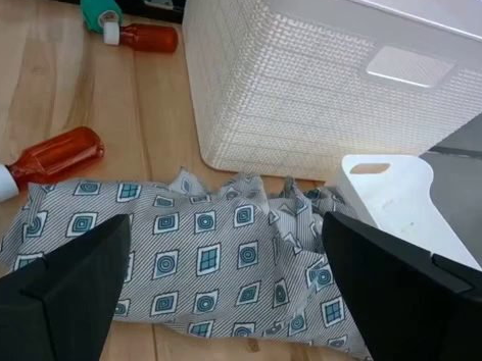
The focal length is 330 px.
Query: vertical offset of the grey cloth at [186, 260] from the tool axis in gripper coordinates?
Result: Move the gripper 77 millimetres down.
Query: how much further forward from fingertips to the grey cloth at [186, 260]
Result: Close to 95 millimetres.
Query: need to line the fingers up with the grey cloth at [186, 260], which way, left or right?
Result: Confirmed: left.
